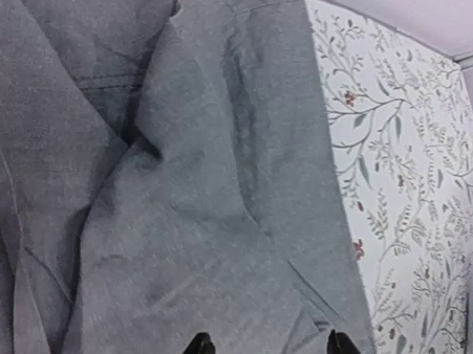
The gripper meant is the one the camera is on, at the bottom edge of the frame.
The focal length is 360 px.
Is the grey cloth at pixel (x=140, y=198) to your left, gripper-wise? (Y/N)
Y
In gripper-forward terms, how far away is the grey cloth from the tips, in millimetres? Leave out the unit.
61
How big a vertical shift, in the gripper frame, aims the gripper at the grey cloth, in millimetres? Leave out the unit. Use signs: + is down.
-14
